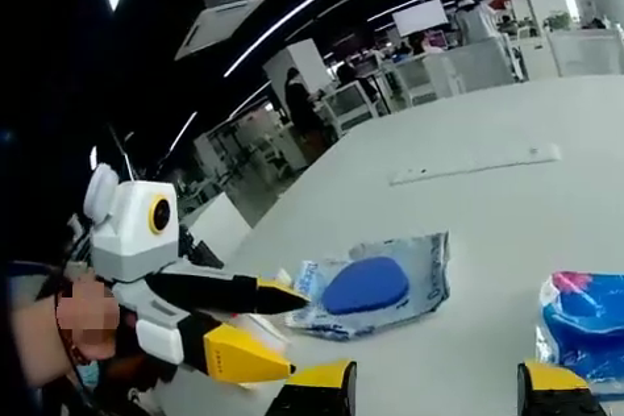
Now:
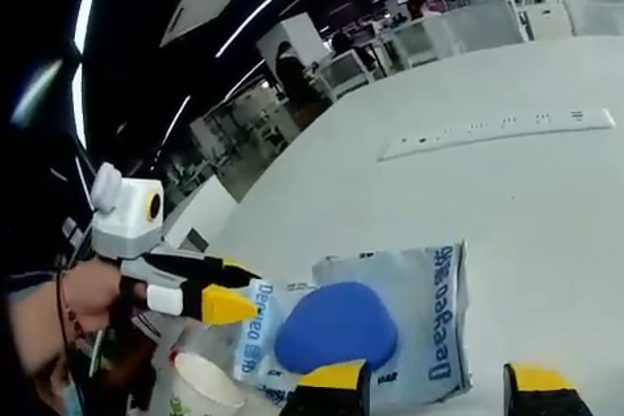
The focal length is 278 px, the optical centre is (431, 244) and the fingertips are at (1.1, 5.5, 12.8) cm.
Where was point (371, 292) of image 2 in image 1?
[394, 262]
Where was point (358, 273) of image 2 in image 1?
[384, 252]
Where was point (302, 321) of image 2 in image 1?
[341, 285]
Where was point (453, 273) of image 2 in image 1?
[441, 250]
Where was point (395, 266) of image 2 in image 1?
[408, 247]
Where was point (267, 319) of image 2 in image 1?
[314, 285]
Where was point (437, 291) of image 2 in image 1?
[433, 257]
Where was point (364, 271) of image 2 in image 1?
[387, 251]
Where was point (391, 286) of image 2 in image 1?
[406, 258]
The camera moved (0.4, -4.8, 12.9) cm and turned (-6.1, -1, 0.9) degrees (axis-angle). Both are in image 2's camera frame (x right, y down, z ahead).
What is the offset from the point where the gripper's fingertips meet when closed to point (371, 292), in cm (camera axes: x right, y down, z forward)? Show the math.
In image 1: (394, 262)
Lens distortion: small
With the camera's turn undone = (394, 262) rotated by (6.1, 1, -0.9) degrees = (399, 233)
Shift in y = 233 - 292 = -59 px
Pixels from centre = 233 - 244 = -11 px
Depth = (focal length * move down - pixels from centre * move ahead) / shift = (278 * (-4.8) - (-11) * 12.9) / (-59) = (-1334.4 - (-141.9)) / (-59) = -1192.5 / (-59) = 20.2 cm
Right of the camera: about -4.5 cm
Down from the camera: about 3.6 cm
Offset = (right, down, depth) - fingertips = (-4.5, 3.6, 20.2) - (1.1, 5.5, 12.8) = (-5.6, -1.9, 7.4) cm
If I closed now, would that point be between the fingertips? no
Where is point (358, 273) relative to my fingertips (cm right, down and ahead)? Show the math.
In image 1: (384, 252)
Lens distortion: small
With the camera's turn undone = (384, 252) rotated by (6.1, 1, -0.9) degrees = (389, 223)
Shift in y = 223 - 273 = -50 px
Pixels from centre = 223 - 244 = -21 px
Depth = (focal length * move down - pixels from centre * move ahead) / shift = (278 * (-4.8) - (-21) * 12.9) / (-50) = (-1334.4 - (-270.9)) / (-50) = -1063.5 / (-50) = 21.3 cm
Right of the camera = (x - centre x) * depth / focal length = (358 - 431) * 21.3 / 278 = -5.6 cm
Down from the camera = (y - centre y) * depth / focal length = (273 - 244) * 21.3 / 278 = 2.2 cm
Offset = (right, down, depth) - fingertips = (-5.6, 2.2, 21.3) - (1.1, 5.5, 12.8) = (-6.7, -3.3, 8.5) cm
If I closed now, would that point be between the fingertips? no
